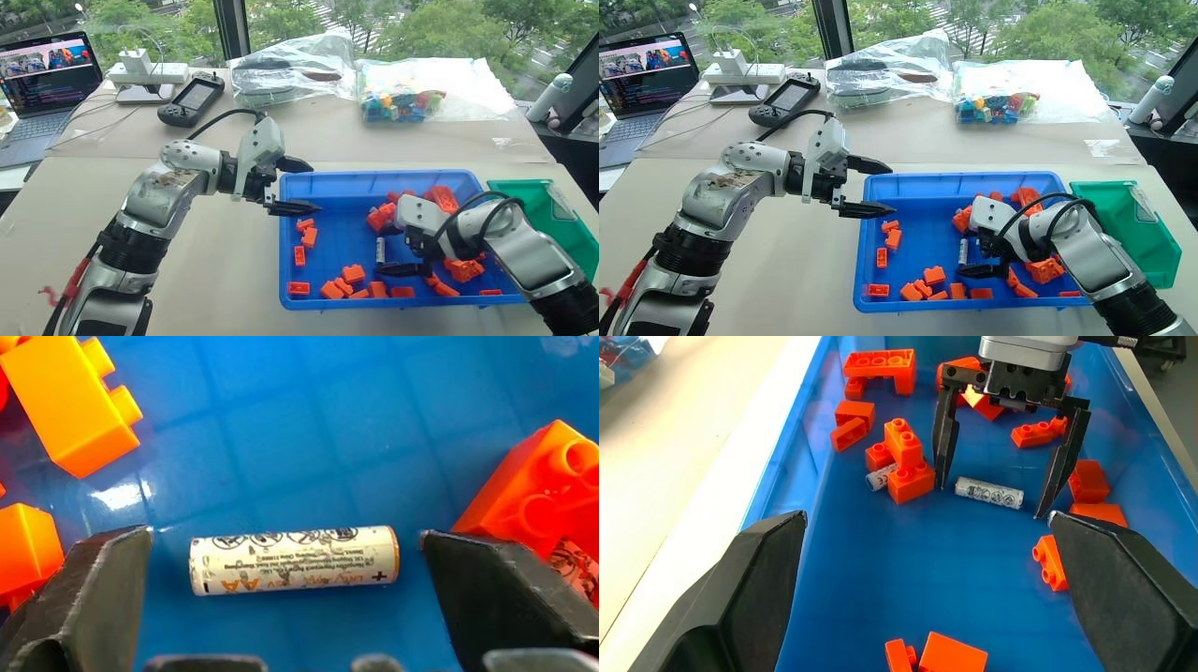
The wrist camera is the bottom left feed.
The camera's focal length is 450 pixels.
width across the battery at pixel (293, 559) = 1.4 cm
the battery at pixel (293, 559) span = 4.9 cm
